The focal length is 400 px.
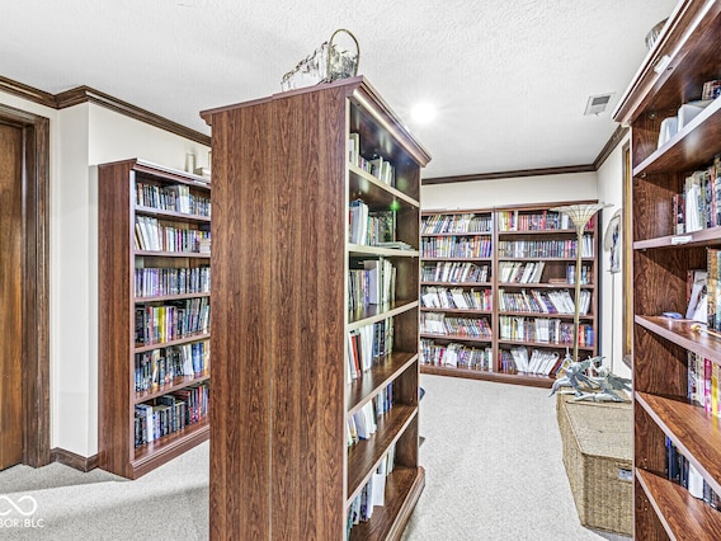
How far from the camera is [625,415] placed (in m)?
2.26

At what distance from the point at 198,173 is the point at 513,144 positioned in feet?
8.81

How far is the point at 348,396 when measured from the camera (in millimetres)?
1446

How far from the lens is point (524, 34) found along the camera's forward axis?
182 cm

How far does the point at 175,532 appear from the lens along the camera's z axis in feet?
6.34

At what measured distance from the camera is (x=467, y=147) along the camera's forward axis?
3.61 m

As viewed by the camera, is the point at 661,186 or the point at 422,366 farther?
the point at 422,366

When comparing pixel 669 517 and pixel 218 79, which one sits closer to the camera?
pixel 669 517

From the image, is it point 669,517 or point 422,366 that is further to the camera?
point 422,366

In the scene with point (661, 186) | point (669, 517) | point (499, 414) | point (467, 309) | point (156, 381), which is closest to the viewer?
point (669, 517)

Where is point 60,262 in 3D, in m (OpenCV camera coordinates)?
(-1.94, -0.05, 2.67)

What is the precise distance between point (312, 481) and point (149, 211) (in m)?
2.02

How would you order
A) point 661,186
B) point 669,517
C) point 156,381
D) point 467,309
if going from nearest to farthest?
point 669,517, point 661,186, point 156,381, point 467,309

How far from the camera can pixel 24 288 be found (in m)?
2.59

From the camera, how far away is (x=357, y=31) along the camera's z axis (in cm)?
181

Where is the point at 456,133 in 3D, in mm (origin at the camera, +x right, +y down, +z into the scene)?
(783, -1110, 3224)

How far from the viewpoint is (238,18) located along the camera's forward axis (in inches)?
68.8

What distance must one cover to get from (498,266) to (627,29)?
2867 mm

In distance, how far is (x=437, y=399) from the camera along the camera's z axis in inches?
149

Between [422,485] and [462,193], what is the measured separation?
3495 millimetres

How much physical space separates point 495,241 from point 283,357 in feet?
11.5

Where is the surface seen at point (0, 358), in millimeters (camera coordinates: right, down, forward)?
(-2173, 534, 2505)

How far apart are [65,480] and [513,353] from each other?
3954mm
